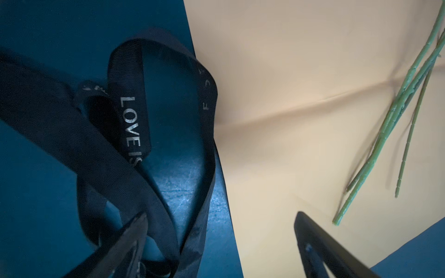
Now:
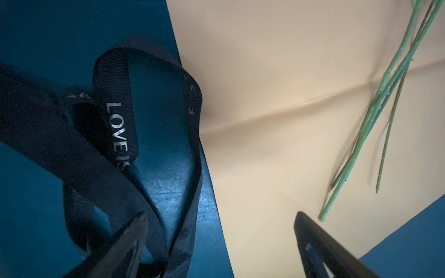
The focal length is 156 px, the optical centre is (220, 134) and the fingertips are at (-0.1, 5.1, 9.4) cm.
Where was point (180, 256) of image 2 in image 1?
[191, 255]
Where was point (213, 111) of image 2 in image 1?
[226, 108]
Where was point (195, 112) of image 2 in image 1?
[209, 107]
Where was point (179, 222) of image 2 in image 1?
[191, 221]
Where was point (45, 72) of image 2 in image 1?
[61, 65]
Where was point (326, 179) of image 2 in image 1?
[342, 181]
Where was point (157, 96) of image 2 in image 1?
[170, 91]
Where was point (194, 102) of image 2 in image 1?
[209, 97]
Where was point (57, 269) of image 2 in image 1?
[70, 263]
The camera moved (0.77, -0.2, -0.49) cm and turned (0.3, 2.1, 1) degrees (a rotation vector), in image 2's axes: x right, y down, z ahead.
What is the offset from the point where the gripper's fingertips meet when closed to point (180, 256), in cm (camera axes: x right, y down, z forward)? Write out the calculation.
Match in image 1: (191, 255)
Lens distortion: small
Corrected for the turn = (191, 255) rotated by (-0.3, -2.1, -1) degrees = (187, 258)
Disparity in x = 187 - 180 = 7 px, too small to triangulate
Estimated depth ≈ 15.8 cm
Right of the camera ≈ -4.1 cm
Down from the camera ≈ 11.6 cm
Offset = (right, down, depth) - fingertips = (-4.1, 11.6, 15.8) - (-0.1, 5.1, 9.4) = (-4.0, 6.5, 6.4) cm
Between the fingers? no
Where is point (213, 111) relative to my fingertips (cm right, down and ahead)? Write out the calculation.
Match in image 1: (226, 108)
Lens distortion: small
Corrected for the turn = (226, 108) rotated by (-0.3, -2.1, -1) degrees = (220, 109)
Disparity in x = 220 - 213 = 7 px, too small to triangulate
Estimated depth ≈ 15.1 cm
Right of the camera = (x - centre x) * depth / focal length = (213 - 220) * 15.1 / 156 = -0.7 cm
Down from the camera = (y - centre y) * depth / focal length = (111 - 134) * 15.1 / 156 = -2.2 cm
Offset = (right, down, depth) - fingertips = (-0.7, -2.2, 15.1) - (-0.1, 5.1, 9.4) = (-0.6, -7.3, 5.7) cm
Between the fingers? no
